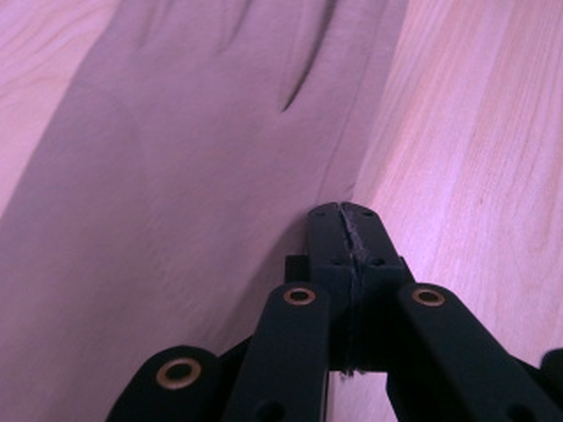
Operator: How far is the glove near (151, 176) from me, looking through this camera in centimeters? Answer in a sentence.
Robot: Seen from the camera, the glove near (151, 176) lies at a depth of 11.0 cm.
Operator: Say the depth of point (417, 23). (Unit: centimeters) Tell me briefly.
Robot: Looking through the camera, point (417, 23) is about 16.6 cm away.
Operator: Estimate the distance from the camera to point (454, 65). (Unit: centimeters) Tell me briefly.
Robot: Along the camera's viewing axis, point (454, 65) is 15.9 cm out.
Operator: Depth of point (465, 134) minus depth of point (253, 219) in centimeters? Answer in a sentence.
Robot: Compared with point (253, 219), point (465, 134) is farther from the lens by 3.7 cm.
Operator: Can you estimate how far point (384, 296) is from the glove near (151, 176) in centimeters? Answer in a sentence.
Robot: The segment joining the glove near (151, 176) and point (384, 296) has a length of 7.1 cm.
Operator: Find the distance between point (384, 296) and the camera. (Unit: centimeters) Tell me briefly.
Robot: The scene depth at point (384, 296) is 7.7 cm.
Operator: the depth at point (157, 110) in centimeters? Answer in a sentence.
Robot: Seen from the camera, point (157, 110) lies at a depth of 12.3 cm.
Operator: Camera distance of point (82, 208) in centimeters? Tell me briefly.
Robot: Point (82, 208) appears at a camera distance of 12.2 cm.
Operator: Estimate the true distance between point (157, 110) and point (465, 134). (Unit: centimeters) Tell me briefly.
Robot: The straight-line distance between point (157, 110) and point (465, 134) is 11.5 cm.
